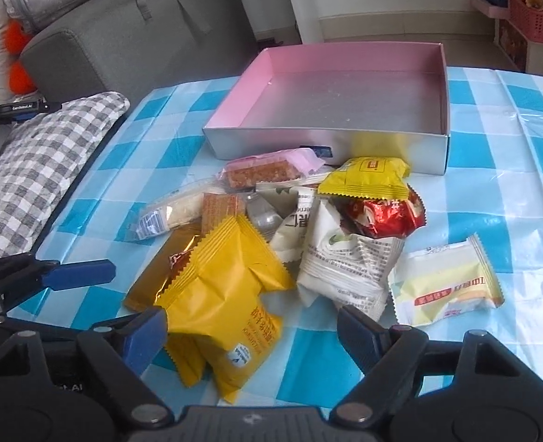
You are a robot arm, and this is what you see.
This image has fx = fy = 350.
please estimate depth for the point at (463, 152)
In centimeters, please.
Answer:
29.8 centimeters
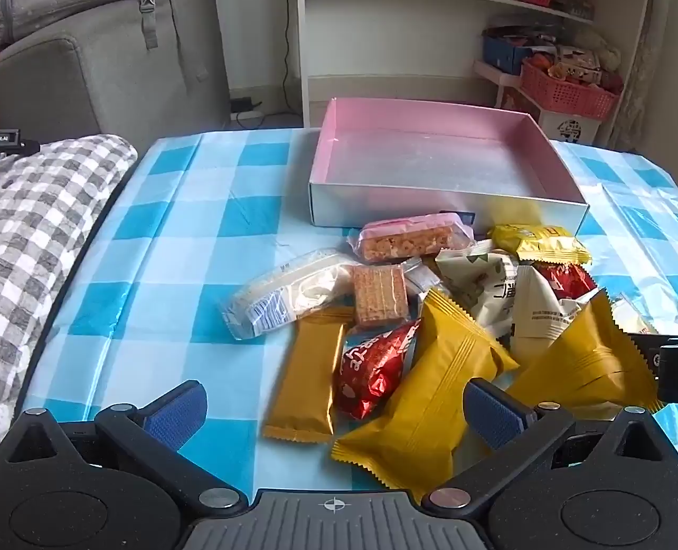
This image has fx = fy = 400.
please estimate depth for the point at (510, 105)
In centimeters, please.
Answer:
116.0 centimeters
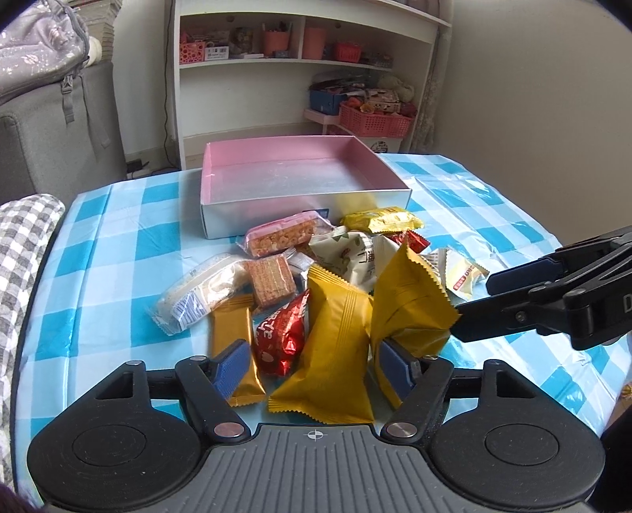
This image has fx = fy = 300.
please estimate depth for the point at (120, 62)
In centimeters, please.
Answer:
69.6 centimeters
